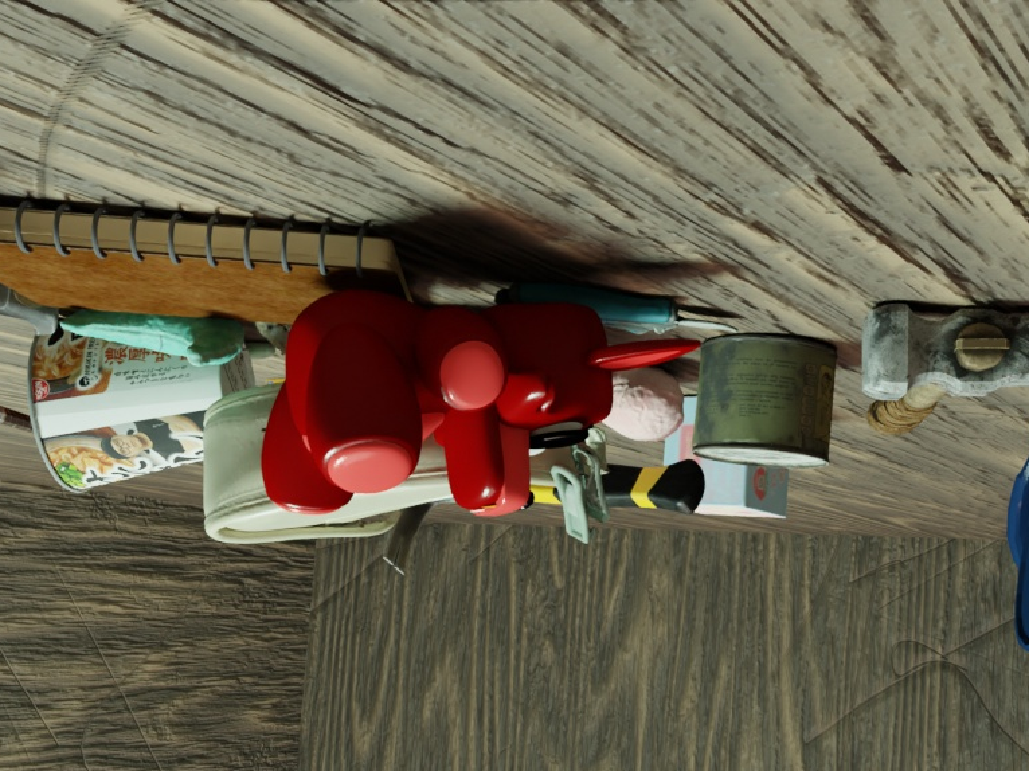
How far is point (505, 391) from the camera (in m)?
0.58
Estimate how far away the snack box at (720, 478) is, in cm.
103.6
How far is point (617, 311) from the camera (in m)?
0.70
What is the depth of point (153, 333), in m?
0.74
